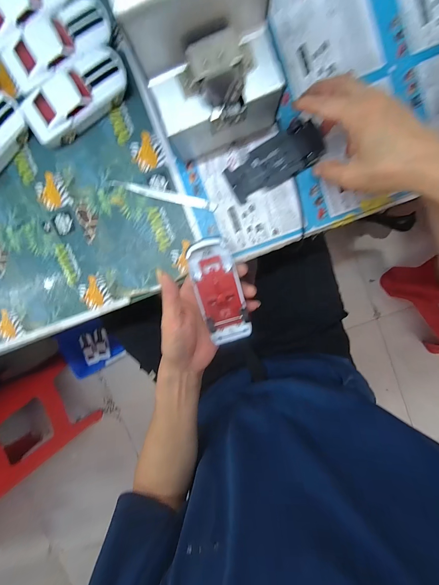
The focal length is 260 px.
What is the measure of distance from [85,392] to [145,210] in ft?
3.717

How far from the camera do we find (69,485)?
1.452m

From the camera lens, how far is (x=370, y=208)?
0.333 meters

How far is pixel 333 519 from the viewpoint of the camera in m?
0.223

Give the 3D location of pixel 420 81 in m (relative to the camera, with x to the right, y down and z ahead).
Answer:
(0.238, -0.250, 0.306)

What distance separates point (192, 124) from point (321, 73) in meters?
0.190

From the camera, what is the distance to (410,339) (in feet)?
3.707

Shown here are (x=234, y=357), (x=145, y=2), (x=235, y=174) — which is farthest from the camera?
(x=234, y=357)

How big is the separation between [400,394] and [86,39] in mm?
1444

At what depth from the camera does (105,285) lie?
1.188 ft

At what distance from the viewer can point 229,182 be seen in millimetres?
332

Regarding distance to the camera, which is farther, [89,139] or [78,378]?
[78,378]

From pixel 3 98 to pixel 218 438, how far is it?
530 mm

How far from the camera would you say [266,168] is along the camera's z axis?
317mm

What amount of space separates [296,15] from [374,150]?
21.2cm

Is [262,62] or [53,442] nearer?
[262,62]

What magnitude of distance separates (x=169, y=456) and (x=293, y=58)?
0.532 m

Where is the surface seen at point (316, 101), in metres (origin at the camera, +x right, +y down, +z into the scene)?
(0.100, -0.198, 0.266)

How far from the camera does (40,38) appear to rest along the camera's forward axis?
0.289m

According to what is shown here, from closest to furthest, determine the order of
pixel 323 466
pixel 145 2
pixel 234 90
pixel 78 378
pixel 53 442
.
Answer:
pixel 145 2
pixel 234 90
pixel 323 466
pixel 53 442
pixel 78 378

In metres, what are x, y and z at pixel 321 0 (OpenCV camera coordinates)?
(0.118, -0.340, 0.300)

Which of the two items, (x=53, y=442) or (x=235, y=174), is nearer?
(x=235, y=174)

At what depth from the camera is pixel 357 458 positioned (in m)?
0.274
